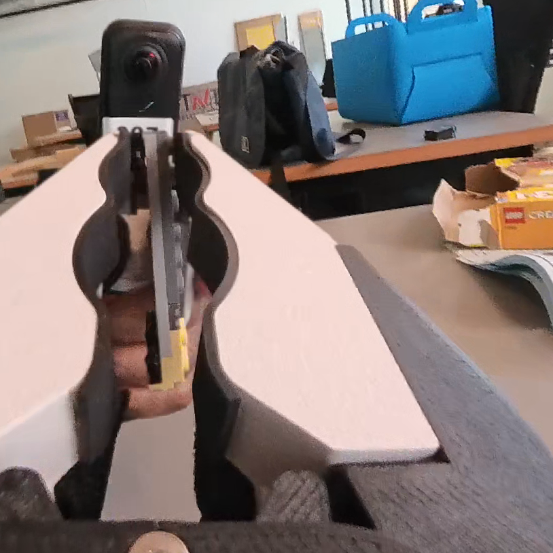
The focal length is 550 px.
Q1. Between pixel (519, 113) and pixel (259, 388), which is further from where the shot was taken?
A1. pixel (519, 113)

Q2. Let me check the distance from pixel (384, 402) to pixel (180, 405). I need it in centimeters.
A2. 20.9 cm

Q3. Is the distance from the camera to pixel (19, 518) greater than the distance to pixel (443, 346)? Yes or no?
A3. no

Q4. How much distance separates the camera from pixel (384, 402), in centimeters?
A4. 7.8 cm

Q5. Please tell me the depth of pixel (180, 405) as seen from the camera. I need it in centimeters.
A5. 27.3 cm

